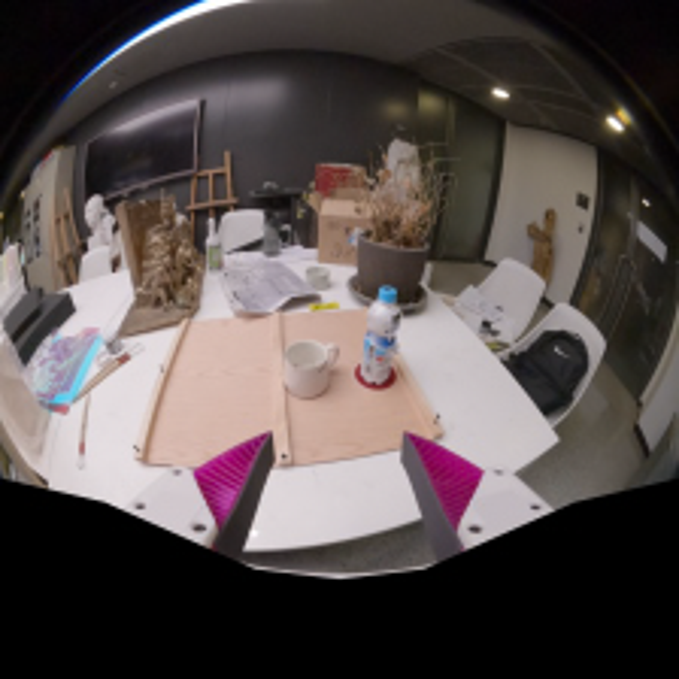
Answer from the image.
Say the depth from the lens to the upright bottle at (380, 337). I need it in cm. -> approx. 47.3cm
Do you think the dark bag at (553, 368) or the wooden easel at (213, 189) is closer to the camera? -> the dark bag
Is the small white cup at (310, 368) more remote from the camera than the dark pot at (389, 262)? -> no
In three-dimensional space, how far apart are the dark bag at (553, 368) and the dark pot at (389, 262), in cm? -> approx. 81.8cm
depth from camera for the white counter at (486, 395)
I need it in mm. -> approx. 542mm
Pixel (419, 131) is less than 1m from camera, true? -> no
